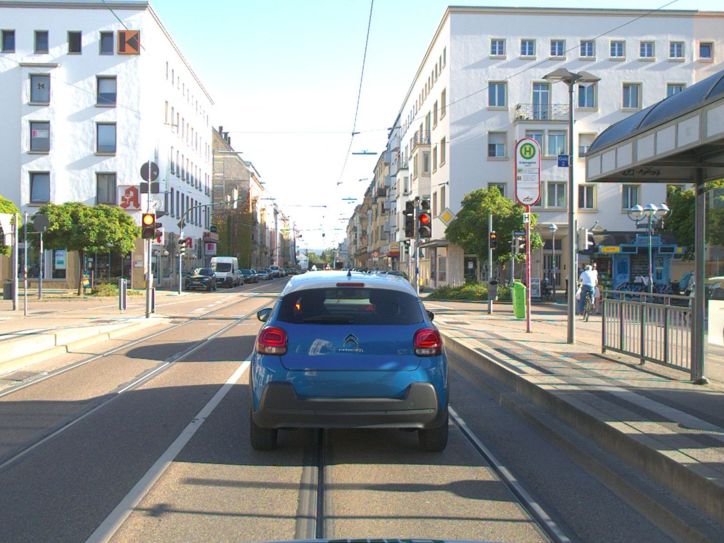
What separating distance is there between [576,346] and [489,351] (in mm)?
2378

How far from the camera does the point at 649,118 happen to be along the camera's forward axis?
7.08 metres

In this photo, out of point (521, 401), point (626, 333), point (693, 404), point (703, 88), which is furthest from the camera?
point (626, 333)

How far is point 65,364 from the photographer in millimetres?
11772

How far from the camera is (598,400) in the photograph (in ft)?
22.1

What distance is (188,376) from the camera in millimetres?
10530

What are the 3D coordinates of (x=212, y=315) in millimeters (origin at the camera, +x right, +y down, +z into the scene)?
(-4953, 1404, 24199)

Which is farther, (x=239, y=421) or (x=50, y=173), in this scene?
(x=50, y=173)

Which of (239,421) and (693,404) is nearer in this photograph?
(693,404)

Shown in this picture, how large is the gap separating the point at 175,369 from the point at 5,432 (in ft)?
14.6

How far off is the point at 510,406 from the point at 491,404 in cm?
32

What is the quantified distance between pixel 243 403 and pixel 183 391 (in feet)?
3.54

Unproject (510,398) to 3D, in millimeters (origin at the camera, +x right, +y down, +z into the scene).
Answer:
(1665, 1358, 8236)

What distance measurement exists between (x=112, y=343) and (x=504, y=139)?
3831cm

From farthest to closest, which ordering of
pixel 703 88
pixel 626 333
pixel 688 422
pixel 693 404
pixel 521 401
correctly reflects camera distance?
1. pixel 626 333
2. pixel 521 401
3. pixel 693 404
4. pixel 703 88
5. pixel 688 422

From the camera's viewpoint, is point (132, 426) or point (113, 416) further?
point (113, 416)

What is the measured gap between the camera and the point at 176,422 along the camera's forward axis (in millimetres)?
7255

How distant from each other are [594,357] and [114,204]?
139 feet

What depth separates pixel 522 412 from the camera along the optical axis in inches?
303

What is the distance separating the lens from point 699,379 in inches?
336

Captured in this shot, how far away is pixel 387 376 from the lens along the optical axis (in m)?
5.81

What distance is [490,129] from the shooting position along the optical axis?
48.6m

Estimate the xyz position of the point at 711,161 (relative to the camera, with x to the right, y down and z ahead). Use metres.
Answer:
(4.01, -1.20, 8.45)
